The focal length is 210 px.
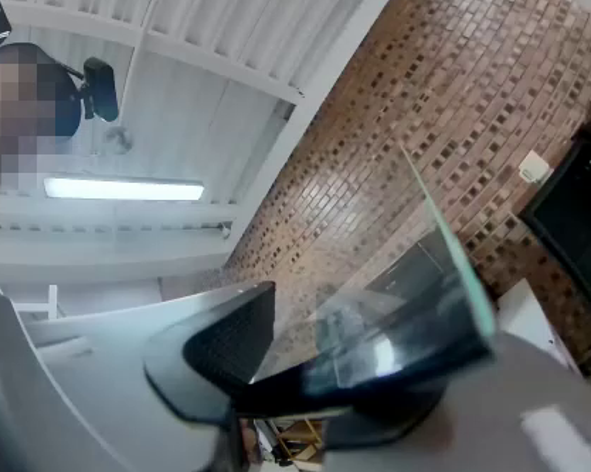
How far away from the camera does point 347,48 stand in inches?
46.75

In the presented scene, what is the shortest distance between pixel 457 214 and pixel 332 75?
1320 mm

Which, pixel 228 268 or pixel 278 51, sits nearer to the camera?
pixel 278 51

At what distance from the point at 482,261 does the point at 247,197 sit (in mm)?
2104

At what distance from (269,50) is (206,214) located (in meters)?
1.90

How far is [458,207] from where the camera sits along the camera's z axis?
0.94 m

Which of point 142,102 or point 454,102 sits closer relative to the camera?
point 454,102

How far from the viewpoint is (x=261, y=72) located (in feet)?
4.55

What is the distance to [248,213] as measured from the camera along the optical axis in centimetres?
230.3

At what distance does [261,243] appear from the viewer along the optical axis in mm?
2185

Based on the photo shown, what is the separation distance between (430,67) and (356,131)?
62.0cm

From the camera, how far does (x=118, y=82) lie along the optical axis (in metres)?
0.95

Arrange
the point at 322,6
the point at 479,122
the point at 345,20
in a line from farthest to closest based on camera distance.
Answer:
the point at 345,20, the point at 322,6, the point at 479,122

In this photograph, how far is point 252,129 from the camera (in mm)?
1846

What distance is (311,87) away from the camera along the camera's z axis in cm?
149.6

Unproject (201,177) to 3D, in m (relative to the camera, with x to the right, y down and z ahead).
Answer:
(-0.961, -0.560, 2.026)

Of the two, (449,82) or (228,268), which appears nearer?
(449,82)

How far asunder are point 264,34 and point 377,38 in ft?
2.80

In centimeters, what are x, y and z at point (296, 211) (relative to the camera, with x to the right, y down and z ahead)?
(1.2, -19.8, 178.0)

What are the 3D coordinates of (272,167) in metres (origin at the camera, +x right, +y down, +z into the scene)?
(-0.219, -0.638, 1.946)

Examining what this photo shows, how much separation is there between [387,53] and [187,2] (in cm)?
137.2

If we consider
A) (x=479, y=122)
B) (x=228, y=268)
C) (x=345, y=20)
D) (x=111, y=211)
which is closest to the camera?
(x=479, y=122)

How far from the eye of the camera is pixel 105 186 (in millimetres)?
1176
